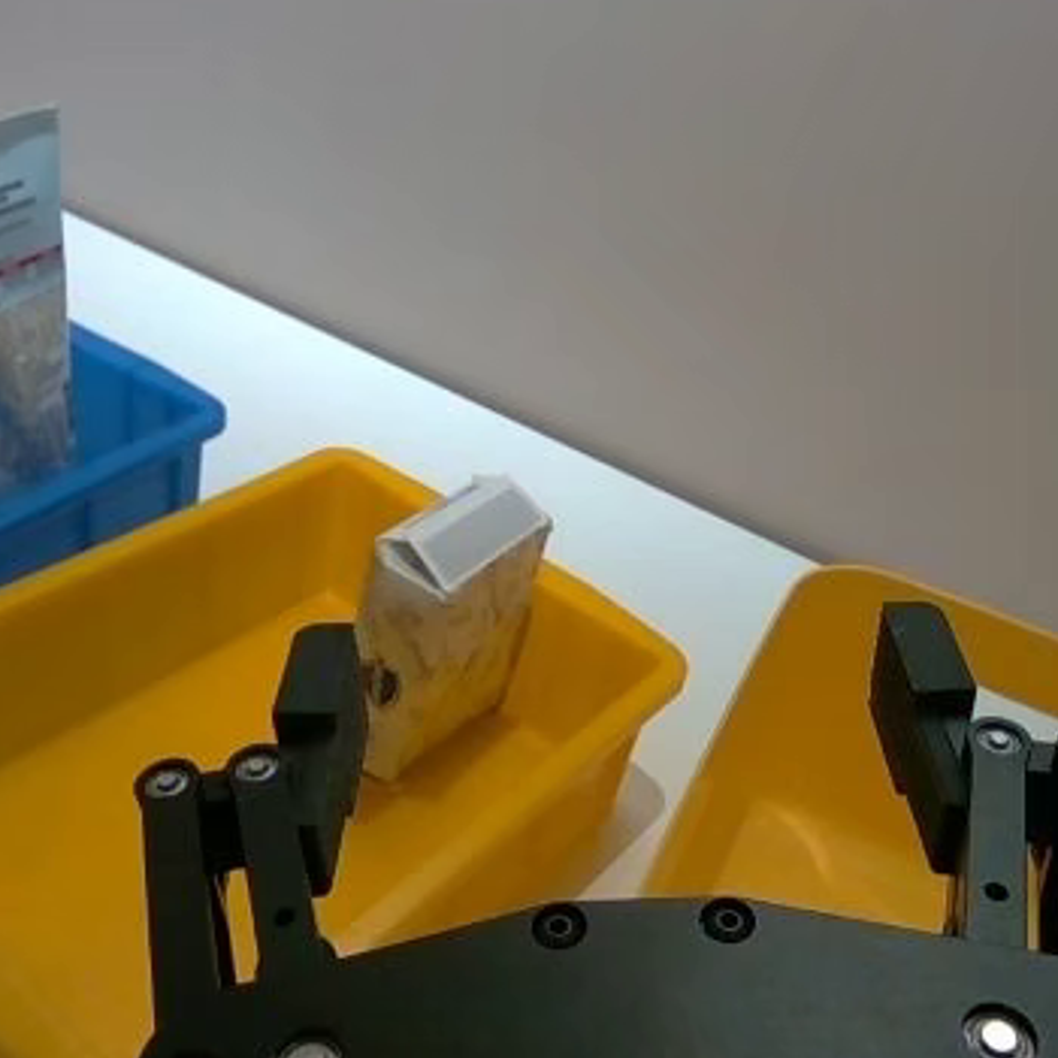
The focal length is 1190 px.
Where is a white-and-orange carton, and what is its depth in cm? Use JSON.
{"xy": [442, 597], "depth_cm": 37.5}
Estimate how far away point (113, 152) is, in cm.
74.7
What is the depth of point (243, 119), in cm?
68.5
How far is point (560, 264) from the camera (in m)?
0.625
